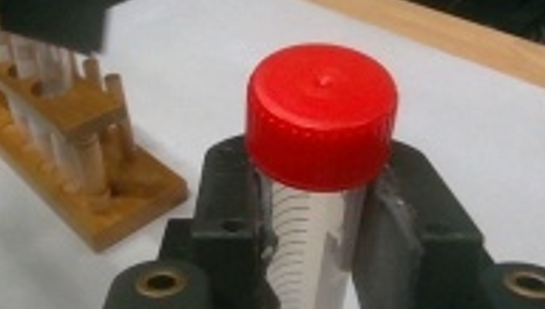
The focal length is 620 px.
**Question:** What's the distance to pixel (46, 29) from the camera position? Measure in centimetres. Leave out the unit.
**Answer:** 21.7

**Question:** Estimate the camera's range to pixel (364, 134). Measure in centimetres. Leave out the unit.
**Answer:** 7.0

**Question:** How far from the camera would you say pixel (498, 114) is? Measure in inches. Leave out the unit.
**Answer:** 17.1

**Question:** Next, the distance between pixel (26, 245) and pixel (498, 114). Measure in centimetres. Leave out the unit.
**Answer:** 32.0

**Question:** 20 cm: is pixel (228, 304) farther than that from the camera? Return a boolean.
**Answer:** false

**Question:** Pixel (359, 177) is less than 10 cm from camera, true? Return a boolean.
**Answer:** true

